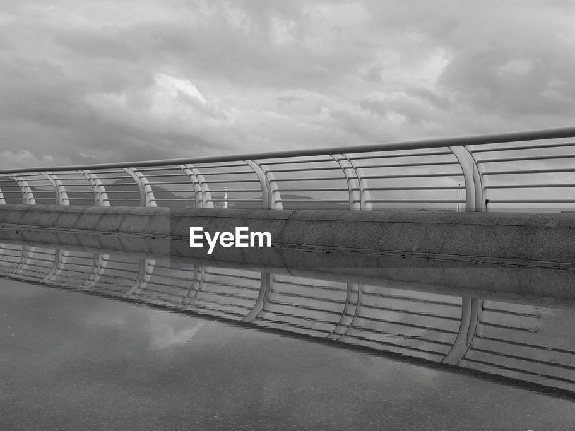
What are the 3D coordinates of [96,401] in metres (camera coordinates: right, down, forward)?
(-0.72, 0.71, 2.39)

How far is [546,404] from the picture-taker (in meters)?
2.44

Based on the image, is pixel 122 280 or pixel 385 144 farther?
pixel 385 144

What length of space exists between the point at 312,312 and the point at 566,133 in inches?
192

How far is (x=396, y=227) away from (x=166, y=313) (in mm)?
5546

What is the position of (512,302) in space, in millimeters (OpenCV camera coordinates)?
(1773, 686, 4977)

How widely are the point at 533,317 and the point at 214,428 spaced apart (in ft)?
9.73

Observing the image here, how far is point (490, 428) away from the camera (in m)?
2.18

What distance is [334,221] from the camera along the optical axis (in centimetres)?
1012

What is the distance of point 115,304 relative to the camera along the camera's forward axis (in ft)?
15.5

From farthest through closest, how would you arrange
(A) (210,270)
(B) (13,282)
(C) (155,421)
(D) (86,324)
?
(A) (210,270) → (B) (13,282) → (D) (86,324) → (C) (155,421)

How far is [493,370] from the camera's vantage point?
2.93 m

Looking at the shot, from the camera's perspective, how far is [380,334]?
3741mm

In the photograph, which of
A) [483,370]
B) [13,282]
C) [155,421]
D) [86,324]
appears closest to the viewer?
[155,421]

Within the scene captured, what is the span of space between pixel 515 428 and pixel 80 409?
1553mm

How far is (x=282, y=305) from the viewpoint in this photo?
15.6 ft

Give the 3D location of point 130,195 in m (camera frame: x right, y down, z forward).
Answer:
(-3.65, -0.45, 14.90)

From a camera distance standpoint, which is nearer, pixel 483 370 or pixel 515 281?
pixel 483 370

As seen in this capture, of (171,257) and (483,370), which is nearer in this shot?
(483,370)

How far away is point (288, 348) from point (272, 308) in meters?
1.29

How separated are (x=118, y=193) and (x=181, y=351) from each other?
12.7 metres

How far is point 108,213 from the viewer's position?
49.7 feet

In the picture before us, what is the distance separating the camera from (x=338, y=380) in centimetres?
275
